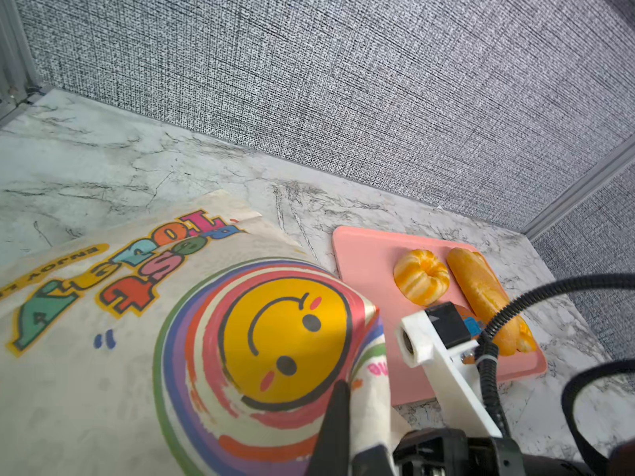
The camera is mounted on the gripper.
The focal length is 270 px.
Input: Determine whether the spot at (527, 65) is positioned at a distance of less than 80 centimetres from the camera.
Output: Yes.
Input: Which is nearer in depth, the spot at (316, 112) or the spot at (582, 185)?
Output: The spot at (316, 112).
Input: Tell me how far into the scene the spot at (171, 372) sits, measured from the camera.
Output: 12.2 centimetres.
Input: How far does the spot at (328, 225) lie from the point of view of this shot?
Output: 47.3 centimetres.
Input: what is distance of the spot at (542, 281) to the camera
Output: 61.8 centimetres.
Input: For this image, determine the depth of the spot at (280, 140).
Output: 56.1 centimetres.
